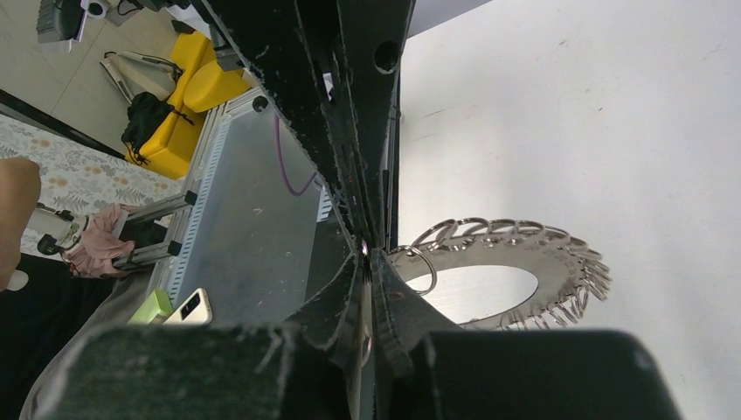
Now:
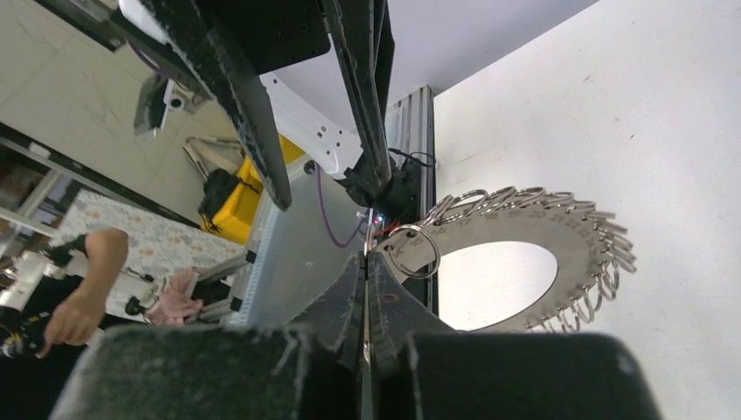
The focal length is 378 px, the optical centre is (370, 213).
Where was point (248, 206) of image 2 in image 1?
[181, 139]
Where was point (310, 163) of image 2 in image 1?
[260, 99]
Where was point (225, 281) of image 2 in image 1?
[159, 222]
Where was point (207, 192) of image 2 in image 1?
[132, 118]
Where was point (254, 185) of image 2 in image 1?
[189, 115]
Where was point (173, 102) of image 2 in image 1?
[91, 8]
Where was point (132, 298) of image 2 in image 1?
[46, 236]
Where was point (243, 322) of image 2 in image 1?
[183, 267]
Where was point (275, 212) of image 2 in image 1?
[218, 150]
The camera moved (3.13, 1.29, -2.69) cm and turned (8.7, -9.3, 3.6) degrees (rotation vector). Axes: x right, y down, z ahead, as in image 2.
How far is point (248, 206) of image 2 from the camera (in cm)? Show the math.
Same point in image 1: (181, 139)
Lens distortion: small
Without the rotation = (181, 139) rotated by (-8.7, 9.3, -3.6) degrees = (253, 209)
Shift in x = 253 - 248 = 5 px, too small to triangulate
Estimated depth ≈ 247.5 cm
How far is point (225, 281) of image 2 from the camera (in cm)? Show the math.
Same point in image 1: (159, 222)
Lens distortion: small
Without the rotation = (159, 222) rotated by (-8.7, 9.3, -3.6) degrees = (233, 288)
Shift in x = 233 - 225 = 8 px, too small to triangulate
Estimated depth ≈ 100.7 cm
